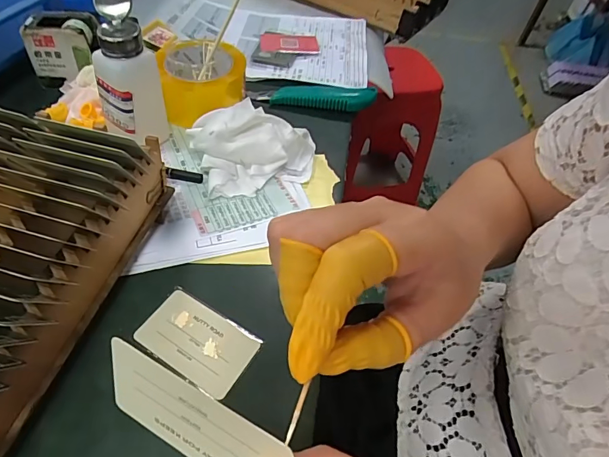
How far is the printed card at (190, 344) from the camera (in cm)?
31.7
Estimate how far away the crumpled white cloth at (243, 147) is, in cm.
42.8
